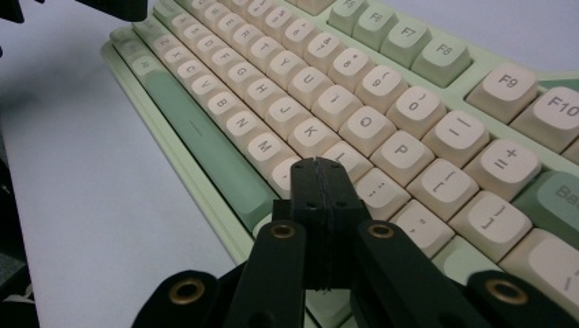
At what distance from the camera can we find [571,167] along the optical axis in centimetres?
9.9

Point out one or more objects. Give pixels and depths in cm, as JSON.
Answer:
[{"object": "keys", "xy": [381, 155], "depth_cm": 11.6}]

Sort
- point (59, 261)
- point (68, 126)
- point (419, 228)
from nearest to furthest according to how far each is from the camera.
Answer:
point (419, 228)
point (59, 261)
point (68, 126)

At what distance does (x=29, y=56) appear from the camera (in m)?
0.277

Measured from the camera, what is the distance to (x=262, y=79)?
0.152 m

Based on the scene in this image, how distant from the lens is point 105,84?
0.757 ft

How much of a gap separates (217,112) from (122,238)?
0.085 meters

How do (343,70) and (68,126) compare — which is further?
(68,126)

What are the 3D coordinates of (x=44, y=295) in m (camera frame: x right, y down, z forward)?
(-0.124, 0.067, 0.150)

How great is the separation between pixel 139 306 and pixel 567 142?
184 millimetres

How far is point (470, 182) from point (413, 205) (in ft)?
0.068

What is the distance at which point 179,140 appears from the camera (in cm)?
15.2

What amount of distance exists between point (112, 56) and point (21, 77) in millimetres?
127

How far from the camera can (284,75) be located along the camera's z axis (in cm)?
15.0

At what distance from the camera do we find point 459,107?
0.121 m

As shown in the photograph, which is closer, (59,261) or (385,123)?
(385,123)

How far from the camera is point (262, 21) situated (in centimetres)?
17.4

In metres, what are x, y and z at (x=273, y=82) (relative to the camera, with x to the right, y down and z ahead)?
(-0.008, -0.041, 0.151)
